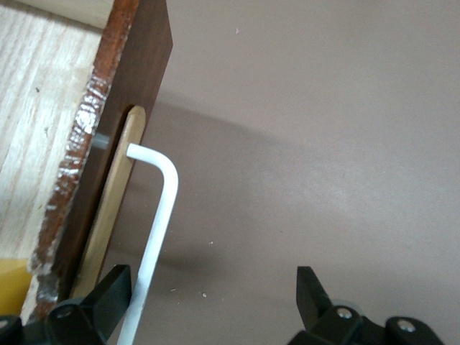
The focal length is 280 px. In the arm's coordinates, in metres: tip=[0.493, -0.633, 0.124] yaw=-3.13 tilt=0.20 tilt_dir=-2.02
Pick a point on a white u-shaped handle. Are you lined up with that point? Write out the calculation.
White u-shaped handle: at (152, 237)
Going straight down, the gripper lands at: (211, 246)
Gap right in the picture: about -0.033 m
Gap up in the picture: about 0.028 m
Picture right, in the arm's axes = (cos(yaw), sin(yaw)) = (cos(-3.13), sin(-3.13)) = (-1.000, -0.012)
Picture up, in the arm's axes = (-sin(yaw), cos(yaw)) = (0.012, -1.000)
Move = gap right * picture right + gap up * picture up = -0.033 * (-1.000, -0.012) + 0.028 * (0.012, -1.000) = (0.033, -0.028) m
New position = tip + move = (0.493, -0.633) + (0.033, -0.028) = (0.526, -0.661) m
Distance to move = sqrt(0.033^2 + (-0.028)^2) = 0.043 m
Lined up (within 0.02 m)? 0.043 >= 0.02, so no
